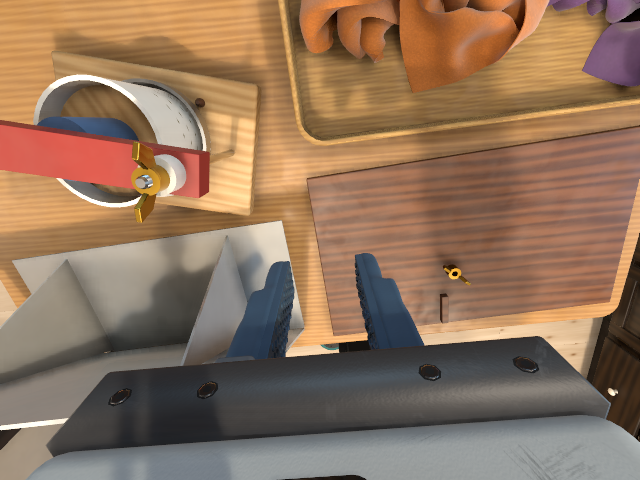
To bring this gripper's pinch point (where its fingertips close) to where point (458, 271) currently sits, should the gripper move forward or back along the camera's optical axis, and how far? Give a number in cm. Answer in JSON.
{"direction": "forward", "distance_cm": 26.8}

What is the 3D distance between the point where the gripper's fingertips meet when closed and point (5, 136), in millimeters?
241

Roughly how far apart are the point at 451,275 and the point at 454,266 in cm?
1.4

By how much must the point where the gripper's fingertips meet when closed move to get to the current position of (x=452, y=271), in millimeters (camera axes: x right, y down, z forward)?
(191, 28, 268)

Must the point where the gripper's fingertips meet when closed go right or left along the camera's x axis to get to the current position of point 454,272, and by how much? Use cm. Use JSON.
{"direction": "right", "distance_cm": 19.9}

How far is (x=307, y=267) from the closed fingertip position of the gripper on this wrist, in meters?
0.294

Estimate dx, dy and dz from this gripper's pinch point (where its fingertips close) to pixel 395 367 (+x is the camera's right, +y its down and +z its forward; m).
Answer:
(0.015, 0.011, -0.095)

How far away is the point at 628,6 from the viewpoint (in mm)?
306

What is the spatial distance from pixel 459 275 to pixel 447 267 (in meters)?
0.024

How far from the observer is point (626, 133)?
372mm

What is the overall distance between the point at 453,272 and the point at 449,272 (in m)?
0.029

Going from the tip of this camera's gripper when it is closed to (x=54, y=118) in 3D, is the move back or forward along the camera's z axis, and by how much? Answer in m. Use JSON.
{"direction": "forward", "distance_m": 0.057}

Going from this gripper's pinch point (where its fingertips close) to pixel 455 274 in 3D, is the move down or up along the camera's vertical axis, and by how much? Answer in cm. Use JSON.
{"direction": "down", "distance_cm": 3.3}

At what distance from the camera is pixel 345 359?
72 millimetres

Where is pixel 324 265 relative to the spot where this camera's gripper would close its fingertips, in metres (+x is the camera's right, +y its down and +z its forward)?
(0.005, 0.020, 0.280)

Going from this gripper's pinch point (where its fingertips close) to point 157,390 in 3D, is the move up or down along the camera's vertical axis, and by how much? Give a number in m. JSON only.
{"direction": "down", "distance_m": 0.017}

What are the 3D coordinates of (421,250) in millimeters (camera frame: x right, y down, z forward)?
(149, 15, 433)

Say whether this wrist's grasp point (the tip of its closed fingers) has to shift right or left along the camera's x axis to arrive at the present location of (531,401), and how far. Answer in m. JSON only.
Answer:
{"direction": "right", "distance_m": 0.038}

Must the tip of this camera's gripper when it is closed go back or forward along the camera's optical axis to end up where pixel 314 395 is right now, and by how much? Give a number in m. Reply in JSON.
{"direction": "back", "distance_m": 0.100}

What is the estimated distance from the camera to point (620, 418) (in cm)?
141.7
